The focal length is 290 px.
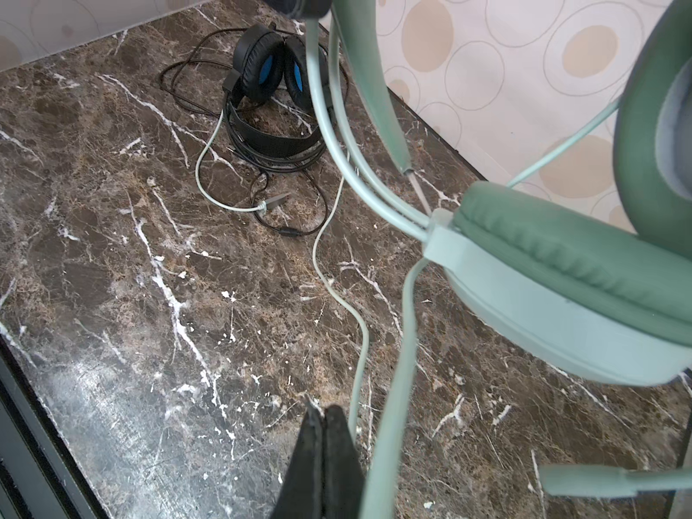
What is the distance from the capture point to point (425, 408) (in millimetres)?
399

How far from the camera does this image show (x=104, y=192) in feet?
1.283

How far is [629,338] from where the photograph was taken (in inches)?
3.92

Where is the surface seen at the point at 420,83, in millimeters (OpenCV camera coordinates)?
(146, -331, 595)

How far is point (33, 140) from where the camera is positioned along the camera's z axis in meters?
0.391

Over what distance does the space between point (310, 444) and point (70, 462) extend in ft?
1.264

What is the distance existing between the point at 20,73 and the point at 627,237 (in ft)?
2.433

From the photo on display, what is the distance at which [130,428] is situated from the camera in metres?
0.309

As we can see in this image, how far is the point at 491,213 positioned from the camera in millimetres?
115

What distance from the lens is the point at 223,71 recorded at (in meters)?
0.523

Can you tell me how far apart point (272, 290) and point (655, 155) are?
36.7 cm

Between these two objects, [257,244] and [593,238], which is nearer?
[593,238]

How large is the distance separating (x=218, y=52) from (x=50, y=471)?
63.6 cm

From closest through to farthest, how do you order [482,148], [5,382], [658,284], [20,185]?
[658,284], [5,382], [20,185], [482,148]

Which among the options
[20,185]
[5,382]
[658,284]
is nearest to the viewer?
[658,284]

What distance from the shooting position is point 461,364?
434mm

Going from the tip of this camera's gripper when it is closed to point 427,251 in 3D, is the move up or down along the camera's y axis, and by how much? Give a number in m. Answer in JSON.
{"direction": "up", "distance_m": 0.053}

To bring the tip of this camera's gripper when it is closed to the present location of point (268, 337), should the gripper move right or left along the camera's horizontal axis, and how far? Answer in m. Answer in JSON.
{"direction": "left", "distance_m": 0.095}

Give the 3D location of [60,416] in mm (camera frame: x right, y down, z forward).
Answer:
(-314, 161, 297)

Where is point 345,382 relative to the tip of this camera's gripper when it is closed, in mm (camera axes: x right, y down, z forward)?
(6, 102, 290)

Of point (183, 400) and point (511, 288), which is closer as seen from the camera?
point (511, 288)

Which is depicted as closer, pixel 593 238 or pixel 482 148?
pixel 593 238

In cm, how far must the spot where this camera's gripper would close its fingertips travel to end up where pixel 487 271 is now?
8.0

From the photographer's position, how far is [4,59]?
0.454 meters

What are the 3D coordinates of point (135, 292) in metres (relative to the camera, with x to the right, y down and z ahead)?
(-0.274, 0.040, 0.357)

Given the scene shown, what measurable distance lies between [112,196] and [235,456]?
1.209ft

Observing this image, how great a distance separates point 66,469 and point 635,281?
46.8cm
